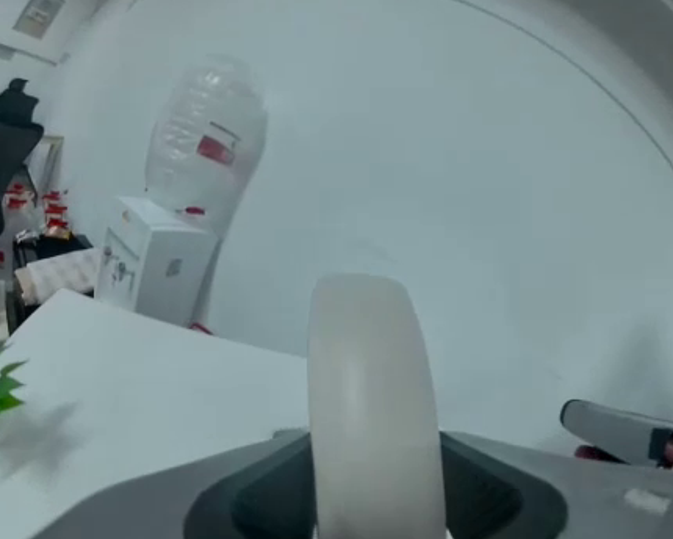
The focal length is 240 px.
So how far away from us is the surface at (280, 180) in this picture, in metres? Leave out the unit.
0.792
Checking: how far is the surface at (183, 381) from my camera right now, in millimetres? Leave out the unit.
312
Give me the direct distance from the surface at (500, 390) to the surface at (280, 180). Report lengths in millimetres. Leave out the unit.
1024
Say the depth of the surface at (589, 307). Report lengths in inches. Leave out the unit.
20.4
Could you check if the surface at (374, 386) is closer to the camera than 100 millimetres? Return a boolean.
true
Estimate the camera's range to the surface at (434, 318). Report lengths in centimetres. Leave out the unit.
66.8
